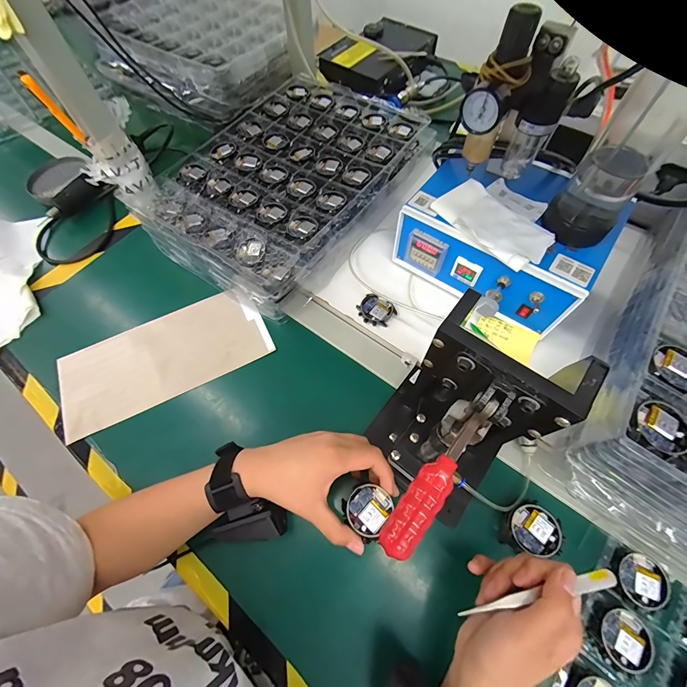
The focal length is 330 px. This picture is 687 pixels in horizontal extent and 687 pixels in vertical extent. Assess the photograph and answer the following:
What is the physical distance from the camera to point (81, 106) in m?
0.41

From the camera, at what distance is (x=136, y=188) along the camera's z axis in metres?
0.52

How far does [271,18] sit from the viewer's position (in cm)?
69.6

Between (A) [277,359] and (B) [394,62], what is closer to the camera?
(A) [277,359]

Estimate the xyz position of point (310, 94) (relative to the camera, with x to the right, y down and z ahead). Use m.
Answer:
(-0.064, -0.472, 0.613)

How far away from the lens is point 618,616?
318 mm

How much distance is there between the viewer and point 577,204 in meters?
0.35

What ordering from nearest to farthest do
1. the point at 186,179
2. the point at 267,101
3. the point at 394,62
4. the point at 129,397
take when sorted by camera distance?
1. the point at 129,397
2. the point at 186,179
3. the point at 267,101
4. the point at 394,62

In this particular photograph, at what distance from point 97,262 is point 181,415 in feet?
1.07

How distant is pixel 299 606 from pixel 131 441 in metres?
0.27

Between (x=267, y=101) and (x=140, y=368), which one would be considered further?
(x=267, y=101)

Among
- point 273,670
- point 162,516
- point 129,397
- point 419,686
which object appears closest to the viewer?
point 419,686

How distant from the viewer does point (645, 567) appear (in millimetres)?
334

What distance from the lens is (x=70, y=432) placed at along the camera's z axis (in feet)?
1.35

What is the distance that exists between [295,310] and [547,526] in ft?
1.26

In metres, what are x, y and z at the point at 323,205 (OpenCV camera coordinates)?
(-0.031, -0.208, 0.492)

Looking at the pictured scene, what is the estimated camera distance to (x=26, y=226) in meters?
0.56

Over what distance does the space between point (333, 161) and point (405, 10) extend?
1.96 m

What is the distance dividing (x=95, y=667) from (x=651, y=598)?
0.47m

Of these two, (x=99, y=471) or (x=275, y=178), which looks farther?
(x=275, y=178)

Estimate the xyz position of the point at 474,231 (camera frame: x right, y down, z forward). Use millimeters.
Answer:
(143, -124, 364)

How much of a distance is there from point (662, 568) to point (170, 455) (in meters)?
0.53

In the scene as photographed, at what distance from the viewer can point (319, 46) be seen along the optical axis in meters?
0.78
